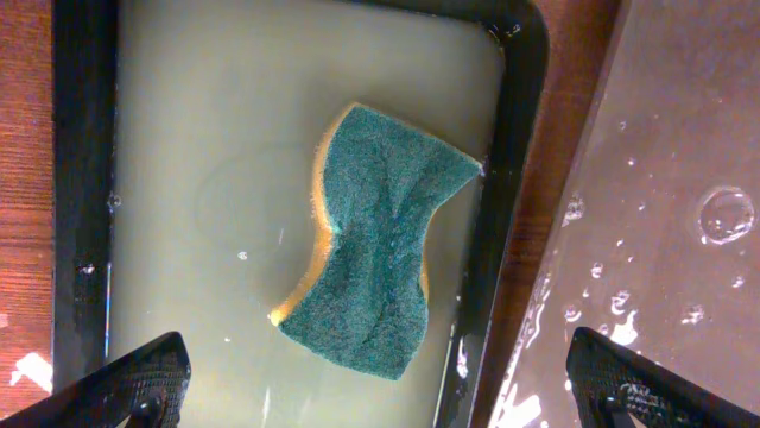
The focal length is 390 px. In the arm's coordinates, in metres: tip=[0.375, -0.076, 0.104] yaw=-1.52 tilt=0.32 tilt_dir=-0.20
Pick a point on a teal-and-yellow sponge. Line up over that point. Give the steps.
Teal-and-yellow sponge: pixel (380, 238)
Going straight down, the gripper lands at: (364, 261)
Gap right in the picture ~ 0.007 m
Gap up in the picture ~ 0.011 m
Picture right, in the arm's axes = (cos(yaw), sin(yaw)) = (cos(-1.52), sin(-1.52)) = (0.051, -0.999)
Picture up, in the arm's axes = (-sin(yaw), cos(yaw)) = (0.999, 0.051)
Move = gap right * picture right + gap up * picture up = 0.007 * (0.051, -0.999) + 0.011 * (0.999, 0.051) = (0.011, -0.006) m
Target = tip + move = (0.375, -0.076) + (0.011, -0.006) = (0.386, -0.082) m
Length of the move = sqrt(0.011**2 + (-0.006)**2) = 0.013 m
Lined up before moving (within 0.02 m)? 0.013 < 0.02, so yes
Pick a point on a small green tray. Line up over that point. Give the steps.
Small green tray: pixel (71, 178)
Going straight down, the gripper lands at: (364, 261)
Gap right in the picture ~ -0.121 m
Gap up in the picture ~ 0.037 m
Picture right, in the arm's axes = (cos(yaw), sin(yaw)) = (cos(-1.52), sin(-1.52)) = (0.051, -0.999)
Picture up, in the arm's axes = (-sin(yaw), cos(yaw)) = (0.999, 0.051)
Move = gap right * picture right + gap up * picture up = -0.121 * (0.051, -0.999) + 0.037 * (0.999, 0.051) = (0.031, 0.123) m
Target = tip + move = (0.375, -0.076) + (0.031, 0.123) = (0.406, 0.047) m
Length of the move = sqrt(0.031**2 + 0.123**2) = 0.127 m
Lined up before moving (within 0.02 m)? 0.127 >= 0.02, so no
